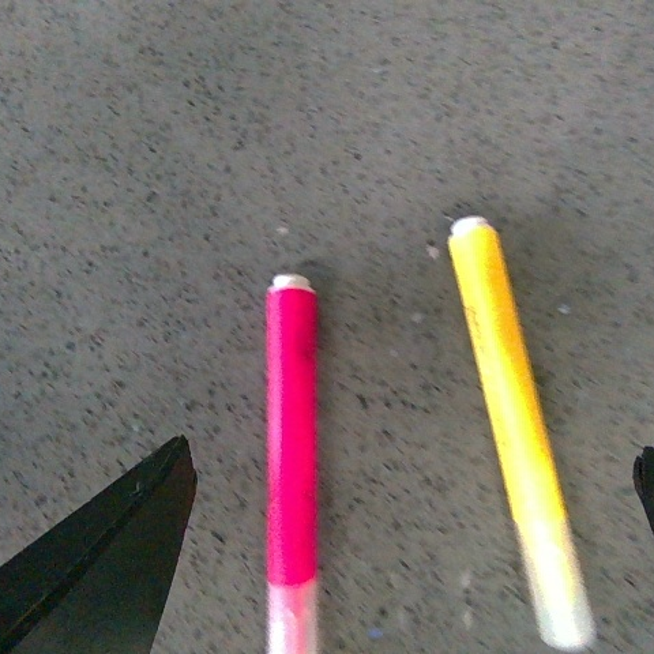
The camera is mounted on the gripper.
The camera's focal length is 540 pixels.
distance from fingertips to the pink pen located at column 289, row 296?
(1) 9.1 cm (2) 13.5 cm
1

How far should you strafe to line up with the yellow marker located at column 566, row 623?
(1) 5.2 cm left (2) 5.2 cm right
2

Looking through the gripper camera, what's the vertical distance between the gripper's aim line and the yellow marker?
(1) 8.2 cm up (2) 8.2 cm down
2

